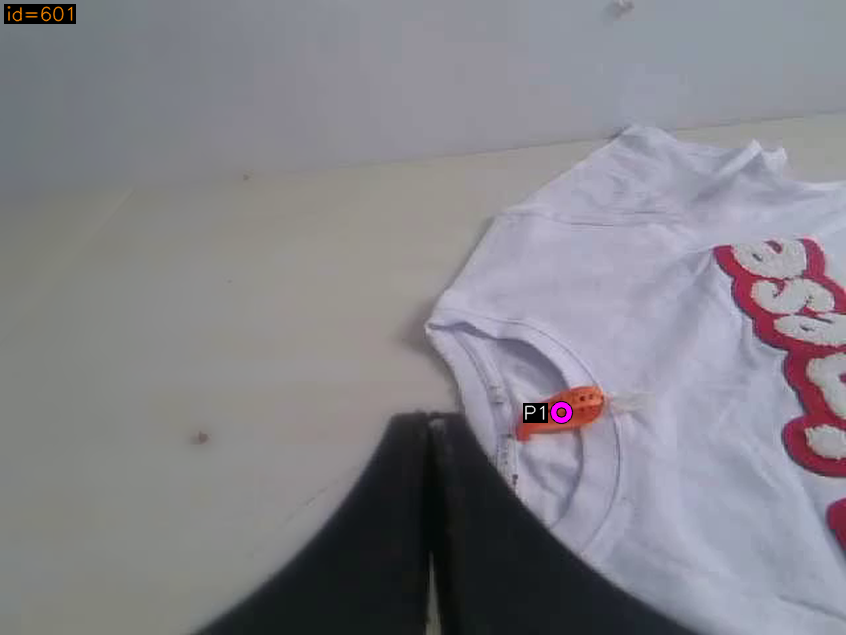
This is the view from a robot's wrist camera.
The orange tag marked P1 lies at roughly 34 cm from the camera.
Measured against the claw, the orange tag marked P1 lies right.
